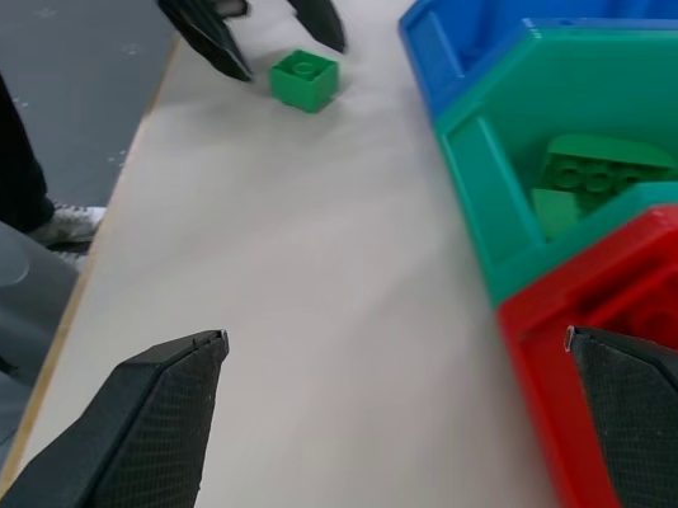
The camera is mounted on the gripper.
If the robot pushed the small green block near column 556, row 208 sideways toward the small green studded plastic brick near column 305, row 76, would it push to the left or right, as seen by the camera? left
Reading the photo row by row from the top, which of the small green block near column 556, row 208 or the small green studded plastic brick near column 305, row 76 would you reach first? the small green studded plastic brick
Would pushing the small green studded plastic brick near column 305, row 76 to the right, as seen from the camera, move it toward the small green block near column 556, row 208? yes
